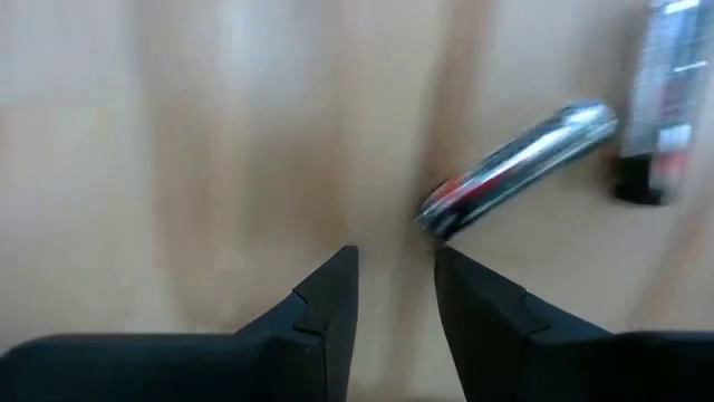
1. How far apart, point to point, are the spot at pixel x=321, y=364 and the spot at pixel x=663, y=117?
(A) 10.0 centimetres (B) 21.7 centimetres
(A) 10.0 centimetres
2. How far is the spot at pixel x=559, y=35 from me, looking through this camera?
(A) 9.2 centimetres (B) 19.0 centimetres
(A) 9.2 centimetres
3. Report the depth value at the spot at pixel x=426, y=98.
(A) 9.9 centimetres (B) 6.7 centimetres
(A) 9.9 centimetres
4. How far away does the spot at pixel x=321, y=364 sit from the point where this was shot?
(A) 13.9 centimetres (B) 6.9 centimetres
(B) 6.9 centimetres
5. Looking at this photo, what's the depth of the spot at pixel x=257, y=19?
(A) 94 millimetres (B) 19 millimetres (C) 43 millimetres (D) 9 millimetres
(A) 94 millimetres
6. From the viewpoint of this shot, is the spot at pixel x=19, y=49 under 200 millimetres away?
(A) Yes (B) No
(A) Yes
